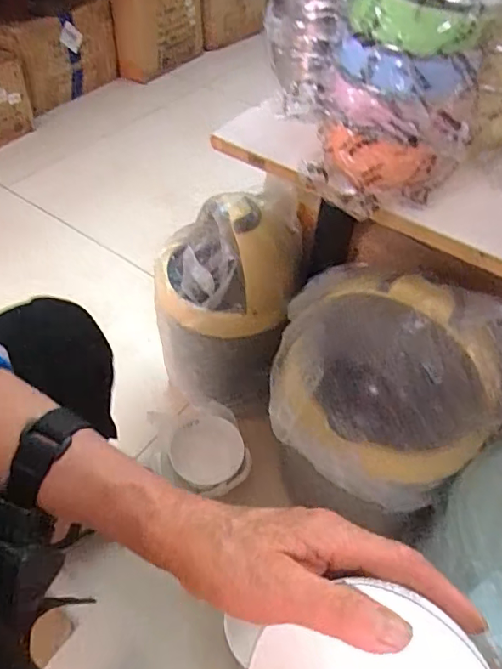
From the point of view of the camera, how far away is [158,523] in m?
0.265

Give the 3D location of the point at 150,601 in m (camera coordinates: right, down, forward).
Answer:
(-0.136, 0.360, 0.710)

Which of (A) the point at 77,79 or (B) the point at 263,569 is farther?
(A) the point at 77,79

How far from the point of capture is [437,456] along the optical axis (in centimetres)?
56.4

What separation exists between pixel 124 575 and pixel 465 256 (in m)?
0.603

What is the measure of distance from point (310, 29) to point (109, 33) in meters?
1.409

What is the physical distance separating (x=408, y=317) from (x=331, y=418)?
140 mm

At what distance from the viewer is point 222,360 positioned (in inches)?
30.16

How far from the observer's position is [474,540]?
0.524 metres

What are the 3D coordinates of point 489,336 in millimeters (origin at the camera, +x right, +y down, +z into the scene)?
(224, 1, 493)

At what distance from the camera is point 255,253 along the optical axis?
0.693 metres

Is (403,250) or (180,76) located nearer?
(403,250)

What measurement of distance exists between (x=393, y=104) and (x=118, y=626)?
69.9cm

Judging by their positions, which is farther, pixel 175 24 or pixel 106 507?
pixel 175 24

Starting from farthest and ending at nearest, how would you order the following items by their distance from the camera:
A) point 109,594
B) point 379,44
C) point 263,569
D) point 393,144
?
point 109,594 > point 393,144 > point 379,44 > point 263,569

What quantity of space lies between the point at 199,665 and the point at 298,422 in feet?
1.146

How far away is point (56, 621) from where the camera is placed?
0.657m

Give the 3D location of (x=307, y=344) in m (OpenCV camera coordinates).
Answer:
(0.067, 0.011, 0.620)

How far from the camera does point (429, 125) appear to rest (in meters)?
0.422

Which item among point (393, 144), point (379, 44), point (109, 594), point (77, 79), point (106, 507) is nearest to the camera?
point (106, 507)

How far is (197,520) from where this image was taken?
0.264 meters

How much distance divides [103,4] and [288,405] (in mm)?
1470

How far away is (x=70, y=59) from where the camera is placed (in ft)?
5.363
